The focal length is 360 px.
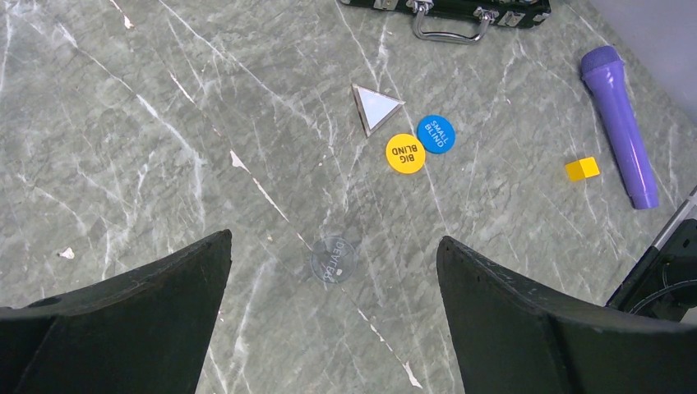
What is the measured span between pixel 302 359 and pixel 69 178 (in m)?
0.29

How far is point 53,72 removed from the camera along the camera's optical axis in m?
0.36

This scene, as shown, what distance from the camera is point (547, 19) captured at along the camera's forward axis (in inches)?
21.10

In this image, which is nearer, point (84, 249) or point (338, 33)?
point (84, 249)

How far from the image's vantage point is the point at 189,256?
0.11 meters

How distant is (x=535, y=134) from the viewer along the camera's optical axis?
48.3cm

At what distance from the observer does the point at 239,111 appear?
0.40m

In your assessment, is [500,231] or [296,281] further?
[500,231]

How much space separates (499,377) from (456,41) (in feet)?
1.57

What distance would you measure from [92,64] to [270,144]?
202 mm

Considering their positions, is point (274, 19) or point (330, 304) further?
point (274, 19)

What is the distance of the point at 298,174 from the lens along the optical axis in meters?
0.40

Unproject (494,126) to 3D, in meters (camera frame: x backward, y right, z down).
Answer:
(-0.469, 0.195, -0.096)

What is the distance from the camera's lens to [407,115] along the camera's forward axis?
0.44 meters

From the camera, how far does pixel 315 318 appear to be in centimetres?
36.7

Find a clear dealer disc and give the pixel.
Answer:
(334, 261)

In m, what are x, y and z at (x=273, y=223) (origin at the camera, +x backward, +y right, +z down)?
(-0.378, -0.079, 0.026)

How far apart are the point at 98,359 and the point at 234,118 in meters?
0.35
